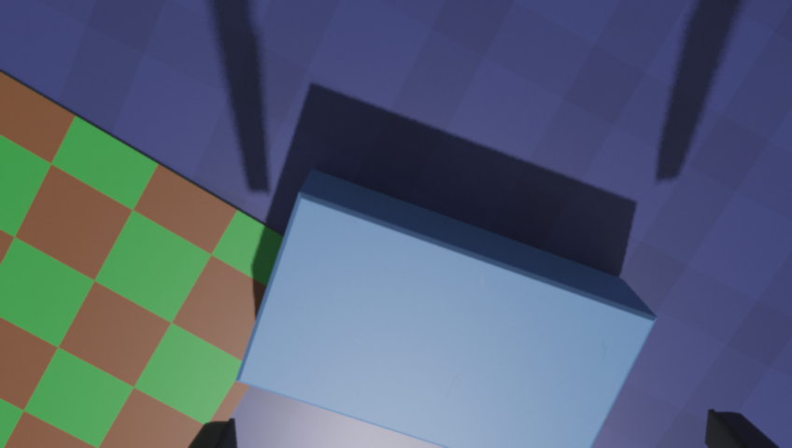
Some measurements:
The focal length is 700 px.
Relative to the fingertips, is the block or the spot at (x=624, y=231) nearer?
block
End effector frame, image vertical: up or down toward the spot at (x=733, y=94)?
up
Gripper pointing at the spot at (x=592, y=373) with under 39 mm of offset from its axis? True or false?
True.
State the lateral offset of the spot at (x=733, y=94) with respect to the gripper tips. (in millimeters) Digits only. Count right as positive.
55
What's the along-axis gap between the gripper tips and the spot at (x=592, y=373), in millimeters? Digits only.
20
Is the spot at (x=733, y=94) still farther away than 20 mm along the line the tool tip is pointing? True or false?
True.
